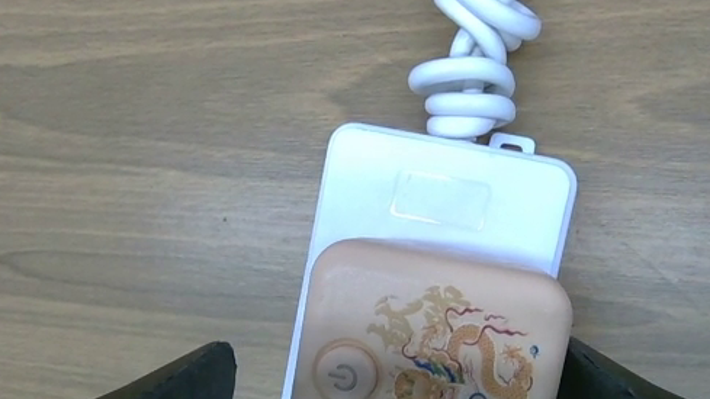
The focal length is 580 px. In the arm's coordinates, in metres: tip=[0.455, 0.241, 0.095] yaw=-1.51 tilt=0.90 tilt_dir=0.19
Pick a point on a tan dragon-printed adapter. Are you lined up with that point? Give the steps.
Tan dragon-printed adapter: at (430, 377)
Going straight down, the gripper lands at: (390, 352)
Gap right in the image: about 0.014 m
Gap up in the image: about -0.002 m
Image right, in the arm's axes = (cos(yaw), sin(yaw)) = (cos(-1.51), sin(-1.51)) = (0.061, -0.998)
Image up, in the arm's axes = (-sin(yaw), cos(yaw)) = (0.998, 0.061)
Move = gap right * image right + gap up * image up = 0.014 * (0.061, -0.998) + (-0.002) * (0.998, 0.061) = (-0.001, -0.014) m
Goal = tip + move = (0.455, 0.241) + (-0.001, -0.014) = (0.454, 0.227) m
Length of the move = sqrt((-0.001)^2 + (-0.014)^2) = 0.014 m
Lined up (within 0.02 m)? 0.014 < 0.02, so yes
